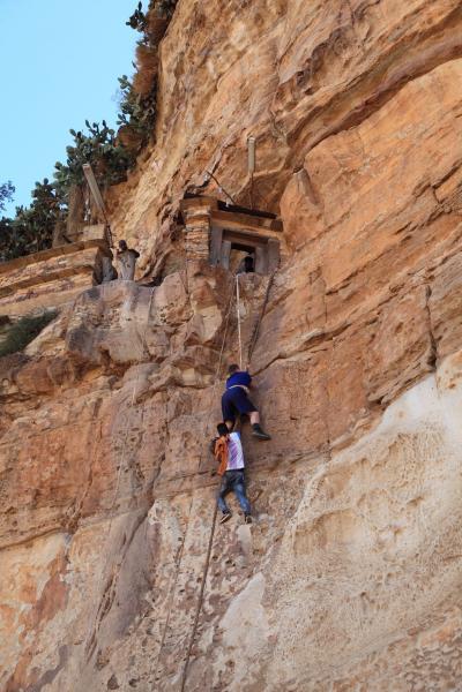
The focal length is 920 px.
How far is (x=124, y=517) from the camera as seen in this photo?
9.87 meters

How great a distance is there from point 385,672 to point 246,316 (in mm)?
5868

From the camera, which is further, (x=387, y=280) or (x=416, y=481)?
(x=387, y=280)

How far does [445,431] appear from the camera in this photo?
7.52 m

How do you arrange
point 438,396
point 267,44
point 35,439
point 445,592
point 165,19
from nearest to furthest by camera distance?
point 445,592
point 438,396
point 35,439
point 267,44
point 165,19

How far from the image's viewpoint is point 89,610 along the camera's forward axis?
30.4 ft

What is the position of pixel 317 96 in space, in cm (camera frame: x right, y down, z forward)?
(117, -341, 1259)

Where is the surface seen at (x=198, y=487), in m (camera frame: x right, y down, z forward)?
(-0.35, 1.49, 9.75)

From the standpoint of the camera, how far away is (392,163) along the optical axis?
424 inches

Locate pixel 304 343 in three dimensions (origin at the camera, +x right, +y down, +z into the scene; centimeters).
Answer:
(82, -3, 1029)

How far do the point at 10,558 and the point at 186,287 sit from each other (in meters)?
4.01

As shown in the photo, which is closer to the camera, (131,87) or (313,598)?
(313,598)

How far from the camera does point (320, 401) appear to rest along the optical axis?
9.62 m

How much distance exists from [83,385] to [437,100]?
5521 millimetres

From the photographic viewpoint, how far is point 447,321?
812cm

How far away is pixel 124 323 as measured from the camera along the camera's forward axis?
11977 mm

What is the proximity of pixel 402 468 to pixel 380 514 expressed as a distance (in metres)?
0.42

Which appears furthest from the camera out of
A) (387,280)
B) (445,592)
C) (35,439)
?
(35,439)

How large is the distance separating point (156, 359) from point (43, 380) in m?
1.61

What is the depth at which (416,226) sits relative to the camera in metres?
9.52

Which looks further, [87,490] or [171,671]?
[87,490]

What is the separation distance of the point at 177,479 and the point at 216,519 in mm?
775

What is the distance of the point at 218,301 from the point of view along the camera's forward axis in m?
11.7
